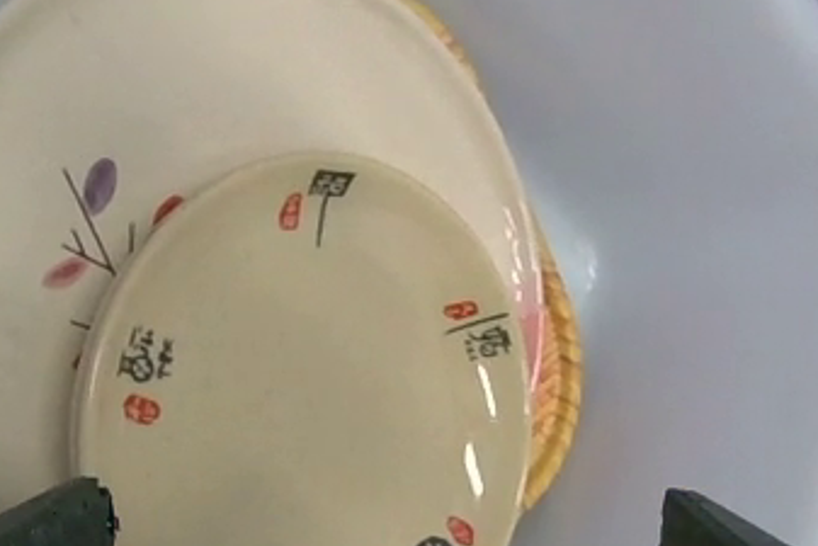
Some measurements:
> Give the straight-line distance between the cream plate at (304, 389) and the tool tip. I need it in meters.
0.129 m.
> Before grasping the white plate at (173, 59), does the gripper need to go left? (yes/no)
Yes.
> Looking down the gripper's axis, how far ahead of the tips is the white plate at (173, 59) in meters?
0.143 m.
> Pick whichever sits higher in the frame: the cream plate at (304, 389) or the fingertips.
The cream plate at (304, 389).
